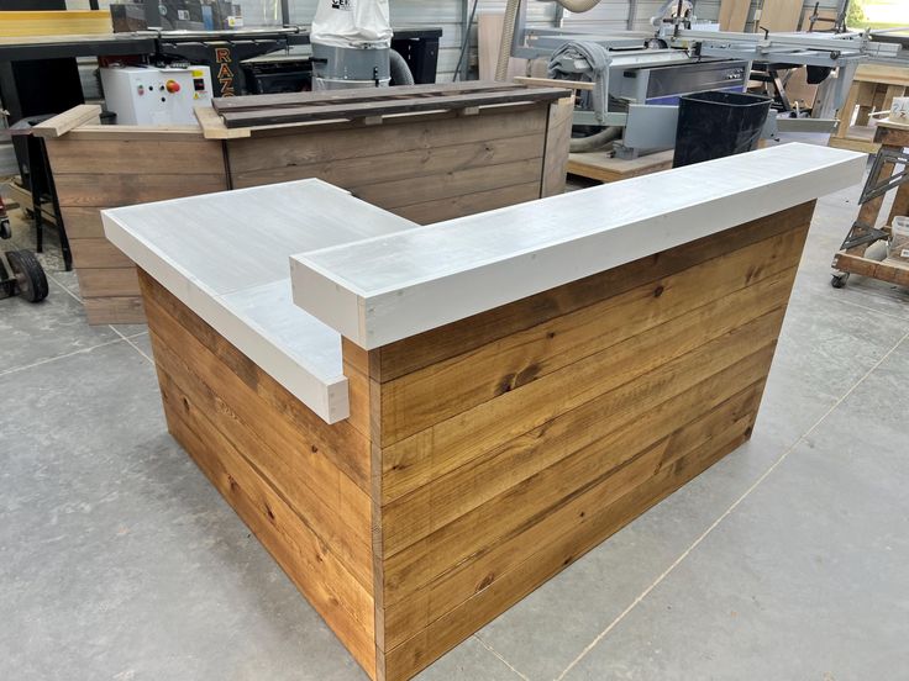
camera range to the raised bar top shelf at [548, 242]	2.59 m
